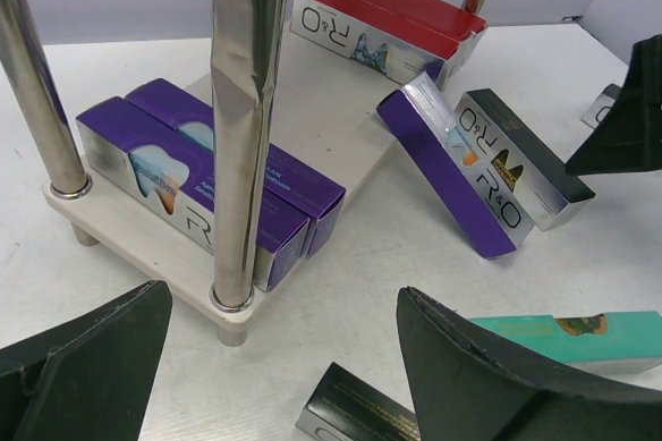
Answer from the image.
**Question:** Distance, please: fingertips to the purple carton at column 159, row 166. [centimeters] Leave out the unit.
**Answer:** 19.4

